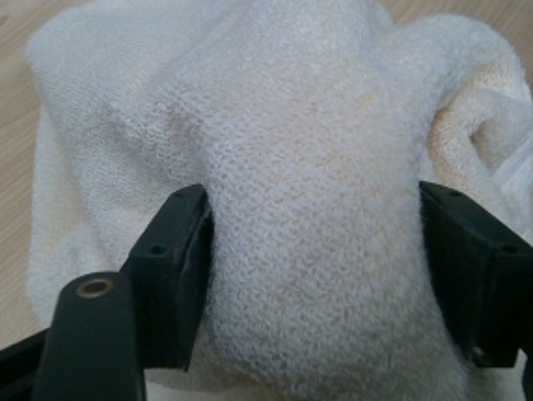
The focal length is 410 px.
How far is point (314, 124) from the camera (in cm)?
9.2
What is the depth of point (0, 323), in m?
0.17
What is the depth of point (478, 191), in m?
0.12
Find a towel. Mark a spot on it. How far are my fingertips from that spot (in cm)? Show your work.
Where the fingertips would meet: pixel (304, 217), depth ≈ 11.4 cm
Towel: pixel (235, 79), depth ≈ 9.8 cm
Ahead = object depth − fingertip depth = 9.8 − 11.4 = -1.6 cm
Right of the fingertips ≈ -1.8 cm
Down from the fingertips ≈ -3.4 cm
Distance = √(ahead² + right² + down²) = √((-1.6)² + (-1.8)² + (-3.4)²) = 4.2 cm
